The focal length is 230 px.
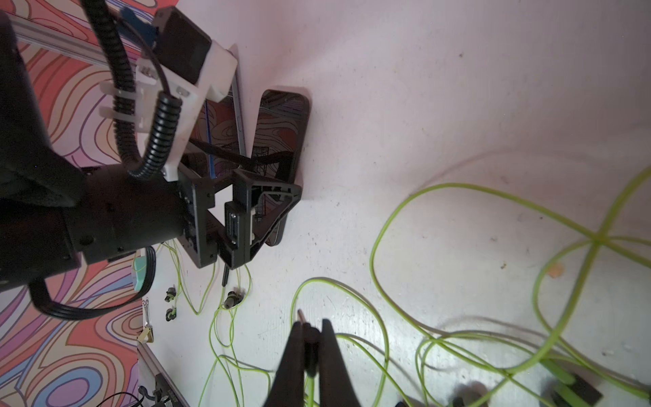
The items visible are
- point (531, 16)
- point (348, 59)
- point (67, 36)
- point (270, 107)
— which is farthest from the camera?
point (67, 36)

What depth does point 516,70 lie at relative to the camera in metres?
0.122

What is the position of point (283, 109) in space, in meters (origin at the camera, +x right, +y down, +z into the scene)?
(-0.031, -0.089, 0.230)

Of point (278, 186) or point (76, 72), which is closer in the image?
point (278, 186)

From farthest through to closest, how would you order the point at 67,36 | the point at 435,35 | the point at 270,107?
the point at 67,36
the point at 270,107
the point at 435,35

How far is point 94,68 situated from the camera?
2.024 feet

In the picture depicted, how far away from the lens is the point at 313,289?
0.719 ft

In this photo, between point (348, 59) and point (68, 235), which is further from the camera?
point (348, 59)

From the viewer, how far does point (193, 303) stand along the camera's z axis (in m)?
0.404

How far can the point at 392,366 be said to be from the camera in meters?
0.170

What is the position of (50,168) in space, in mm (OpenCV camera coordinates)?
(-131, -16, 113)

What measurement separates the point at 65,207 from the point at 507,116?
25.2 cm

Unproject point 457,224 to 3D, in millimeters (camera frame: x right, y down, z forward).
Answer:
(89, 12, 141)

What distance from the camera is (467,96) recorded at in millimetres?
137

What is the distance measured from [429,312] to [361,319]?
0.056 metres

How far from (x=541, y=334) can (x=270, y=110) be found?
10.24 inches

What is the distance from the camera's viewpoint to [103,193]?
0.463 feet

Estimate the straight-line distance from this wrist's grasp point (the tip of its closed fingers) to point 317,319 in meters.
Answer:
0.132

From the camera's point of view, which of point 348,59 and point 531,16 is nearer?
point 531,16

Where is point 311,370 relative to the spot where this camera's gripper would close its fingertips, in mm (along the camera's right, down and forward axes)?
(-1, 7, -12)

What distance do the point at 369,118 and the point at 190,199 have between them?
14.4 cm

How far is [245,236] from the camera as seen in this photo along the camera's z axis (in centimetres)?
17.4

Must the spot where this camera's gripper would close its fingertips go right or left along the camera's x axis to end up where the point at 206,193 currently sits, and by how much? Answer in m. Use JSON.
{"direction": "left", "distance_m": 0.074}

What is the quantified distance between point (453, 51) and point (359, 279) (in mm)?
161

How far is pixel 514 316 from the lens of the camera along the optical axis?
0.407ft

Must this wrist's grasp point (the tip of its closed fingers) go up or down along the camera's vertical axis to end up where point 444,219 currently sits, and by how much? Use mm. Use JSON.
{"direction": "up", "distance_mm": 41}

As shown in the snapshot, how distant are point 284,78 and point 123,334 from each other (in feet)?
2.644
